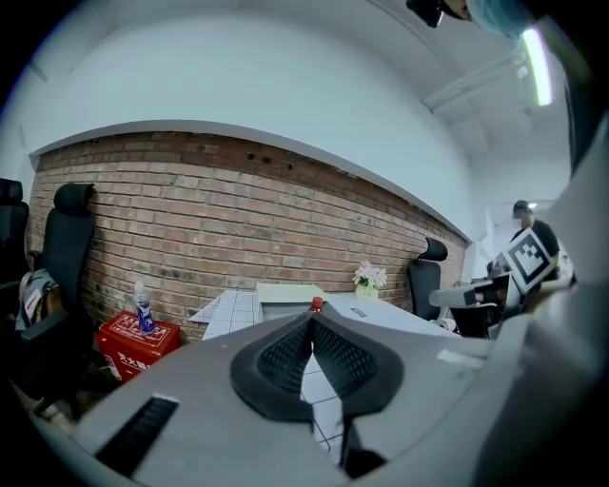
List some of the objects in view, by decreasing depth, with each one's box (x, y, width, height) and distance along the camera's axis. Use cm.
1. black office chair: [407, 238, 40, 83]; 92.6 cm
2. red bottle cap: [312, 297, 12, 12]; 38.0 cm
3. plastic bottle: [309, 297, 15, 16]; 38.0 cm

